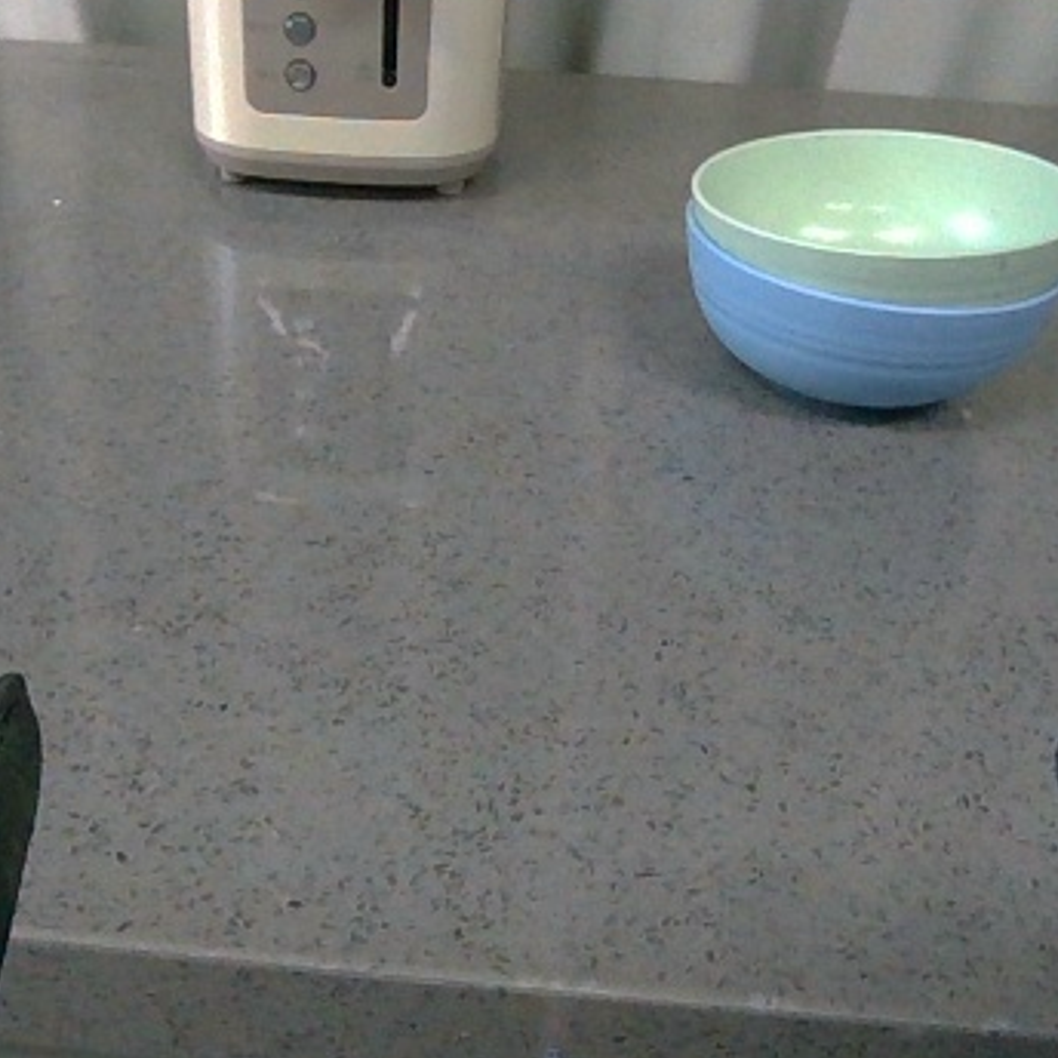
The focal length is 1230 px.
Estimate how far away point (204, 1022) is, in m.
0.252
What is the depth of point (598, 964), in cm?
24.4
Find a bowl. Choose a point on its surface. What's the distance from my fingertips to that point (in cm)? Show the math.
Where the fingertips would meet: at (532, 722), depth ≈ 10.2 cm
Bowl: at (844, 352), depth ≈ 40.5 cm
Ahead = object depth − fingertip depth = 40.5 − 10.2 = 30.3 cm
Right of the fingertips ≈ 13.0 cm
Down from the fingertips ≈ -5.8 cm
Straight-line distance = √(ahead² + right² + down²) = √(30.3² + 13.0² + (-5.8)²) = 33.5 cm
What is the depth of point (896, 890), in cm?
26.2
